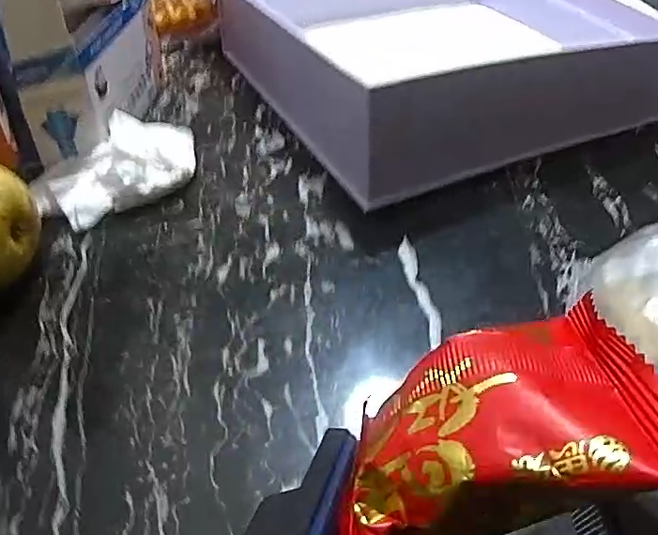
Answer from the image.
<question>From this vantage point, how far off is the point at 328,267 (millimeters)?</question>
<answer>~223 mm</answer>
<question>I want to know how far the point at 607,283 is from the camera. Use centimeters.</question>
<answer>~16.3 cm</answer>
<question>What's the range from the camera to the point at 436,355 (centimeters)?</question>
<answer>~10.0 cm</answer>
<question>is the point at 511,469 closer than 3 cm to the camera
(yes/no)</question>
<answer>no</answer>
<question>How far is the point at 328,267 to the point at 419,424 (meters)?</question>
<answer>~0.136 m</answer>
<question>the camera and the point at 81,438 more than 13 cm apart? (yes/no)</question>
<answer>yes</answer>
